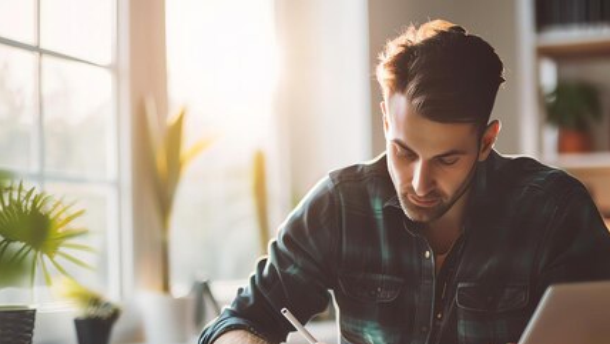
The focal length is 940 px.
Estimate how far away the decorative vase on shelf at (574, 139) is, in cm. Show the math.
Opposite edges: (557, 141), (591, 141)
Actual size ≈ 13.4 cm
Apparent size = 591 - 557 = 34 px
Depth = focal length × actual size / apparent size = 940 × 13.4 / 34 = 370.5 cm
